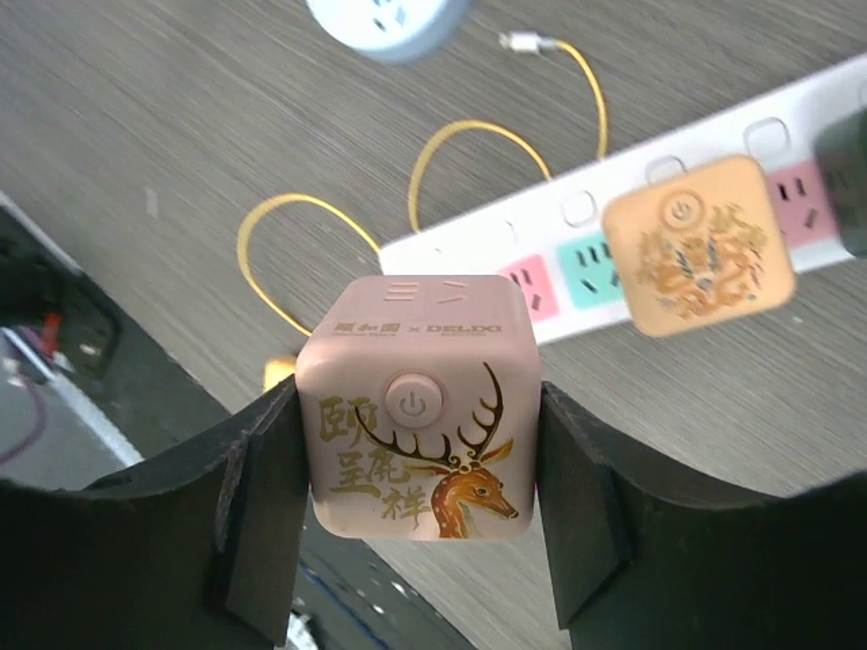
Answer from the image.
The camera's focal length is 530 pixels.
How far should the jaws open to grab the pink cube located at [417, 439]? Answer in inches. 2.2 in
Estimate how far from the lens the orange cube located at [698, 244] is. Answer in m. 0.190 m
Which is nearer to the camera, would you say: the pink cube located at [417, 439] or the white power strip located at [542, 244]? the pink cube
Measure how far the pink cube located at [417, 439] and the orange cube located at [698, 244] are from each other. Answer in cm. 13.1 cm
